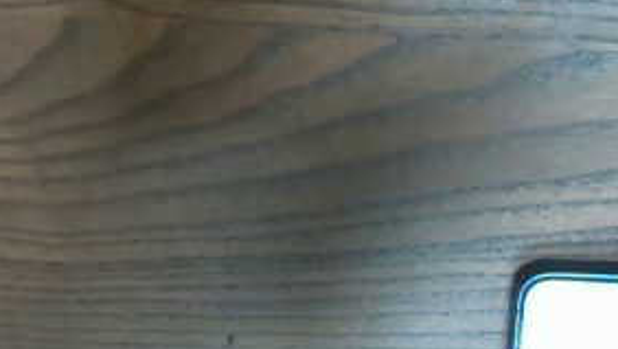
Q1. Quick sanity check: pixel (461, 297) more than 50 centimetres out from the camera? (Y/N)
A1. N

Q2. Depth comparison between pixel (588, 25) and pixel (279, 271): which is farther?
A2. Pixel (279, 271)

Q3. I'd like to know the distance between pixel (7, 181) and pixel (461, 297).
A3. 14.8 centimetres

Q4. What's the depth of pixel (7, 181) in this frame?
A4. 22.7 centimetres

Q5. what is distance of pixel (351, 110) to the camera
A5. 20.6 centimetres

